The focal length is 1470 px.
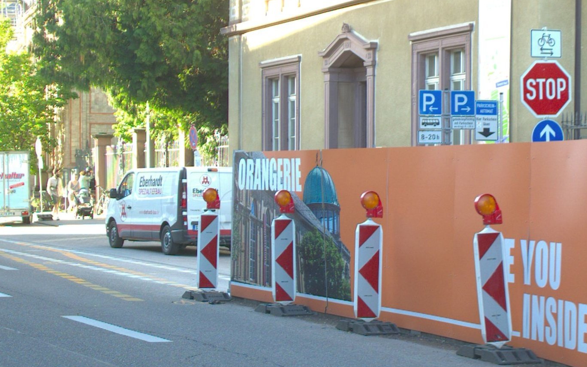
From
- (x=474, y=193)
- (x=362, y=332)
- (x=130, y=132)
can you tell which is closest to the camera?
(x=474, y=193)

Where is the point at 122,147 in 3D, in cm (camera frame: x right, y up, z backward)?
(-658, 139, -5658)

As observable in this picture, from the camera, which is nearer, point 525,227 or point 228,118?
point 525,227

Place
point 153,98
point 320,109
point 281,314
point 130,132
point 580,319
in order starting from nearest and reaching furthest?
point 580,319 → point 281,314 → point 320,109 → point 153,98 → point 130,132

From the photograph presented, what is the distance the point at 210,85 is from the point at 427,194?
1155 inches

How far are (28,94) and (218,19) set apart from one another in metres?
22.5

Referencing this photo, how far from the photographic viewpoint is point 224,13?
4291 centimetres

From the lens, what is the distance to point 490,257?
13.5 m

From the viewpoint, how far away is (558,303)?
43.1 ft

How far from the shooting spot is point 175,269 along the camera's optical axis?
26563 mm

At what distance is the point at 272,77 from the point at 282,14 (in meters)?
2.03

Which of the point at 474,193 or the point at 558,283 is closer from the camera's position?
the point at 558,283

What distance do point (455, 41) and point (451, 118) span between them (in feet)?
19.2

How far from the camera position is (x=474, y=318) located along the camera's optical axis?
14450 mm

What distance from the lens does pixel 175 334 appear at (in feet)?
48.8

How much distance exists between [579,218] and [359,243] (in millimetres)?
4480

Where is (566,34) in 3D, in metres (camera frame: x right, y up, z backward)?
(4.27, 2.31, -22.94)

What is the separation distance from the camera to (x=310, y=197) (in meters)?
18.1

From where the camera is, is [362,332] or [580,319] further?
[362,332]

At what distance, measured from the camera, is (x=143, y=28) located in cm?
4286

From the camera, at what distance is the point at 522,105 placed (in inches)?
1093

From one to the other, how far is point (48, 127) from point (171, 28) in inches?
777

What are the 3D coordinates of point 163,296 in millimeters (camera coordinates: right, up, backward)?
(-1771, -1533, -20040)
